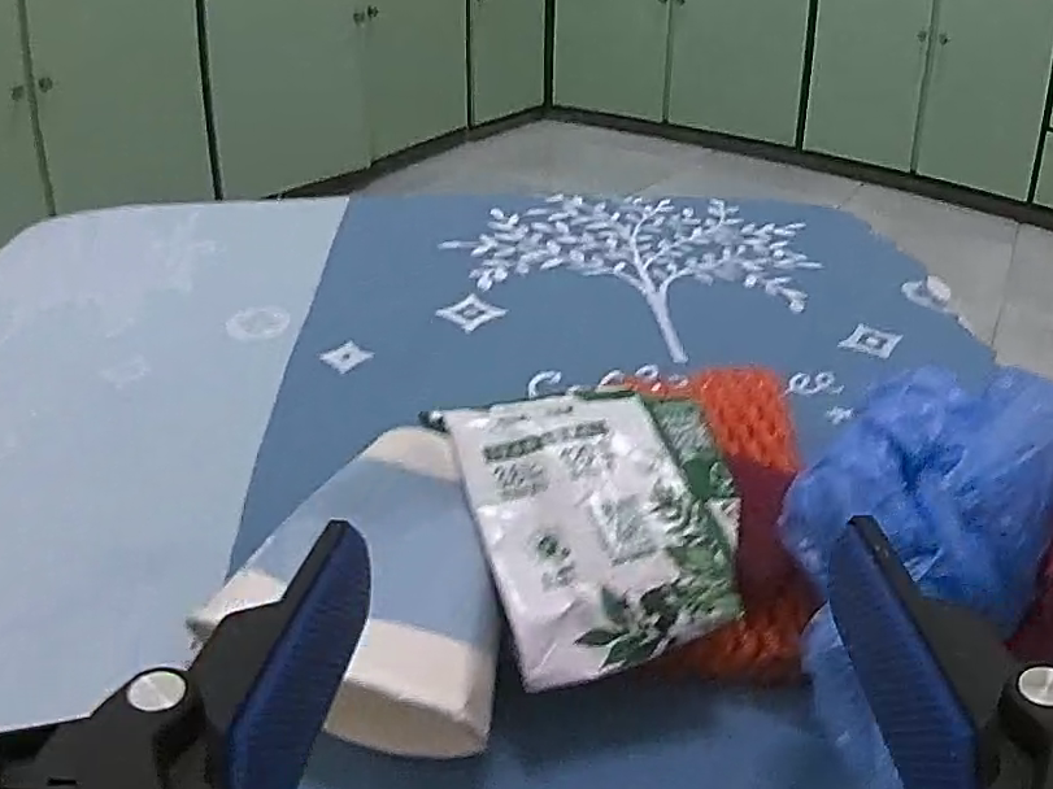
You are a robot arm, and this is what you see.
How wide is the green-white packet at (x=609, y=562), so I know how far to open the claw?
5.3 cm
